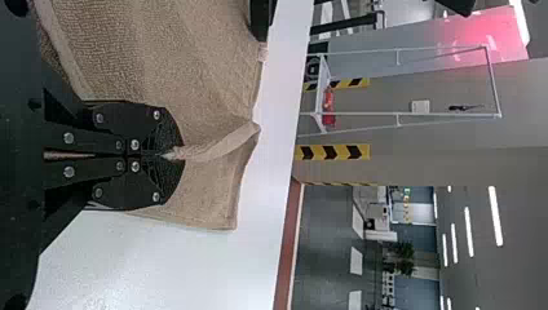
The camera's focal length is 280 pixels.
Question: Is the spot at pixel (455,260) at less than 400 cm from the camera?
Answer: no

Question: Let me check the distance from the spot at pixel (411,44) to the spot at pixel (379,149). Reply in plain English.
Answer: The vector from the spot at pixel (411,44) to the spot at pixel (379,149) has a length of 100 cm.

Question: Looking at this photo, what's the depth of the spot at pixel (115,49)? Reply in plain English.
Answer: In this image, the depth of the spot at pixel (115,49) is roughly 21 cm.

